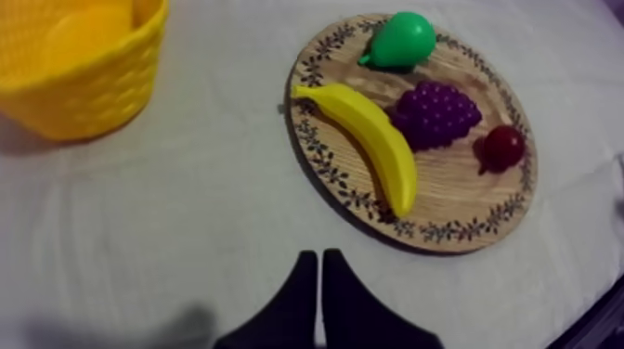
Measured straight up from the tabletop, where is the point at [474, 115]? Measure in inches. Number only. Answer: 1.7
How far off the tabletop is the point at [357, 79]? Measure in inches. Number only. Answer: 0.0
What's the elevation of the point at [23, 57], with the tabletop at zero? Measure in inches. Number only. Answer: 1.2
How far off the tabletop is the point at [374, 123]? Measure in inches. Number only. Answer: 1.5
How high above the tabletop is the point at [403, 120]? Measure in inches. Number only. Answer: 1.4
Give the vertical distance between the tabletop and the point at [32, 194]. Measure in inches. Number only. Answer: 0.0
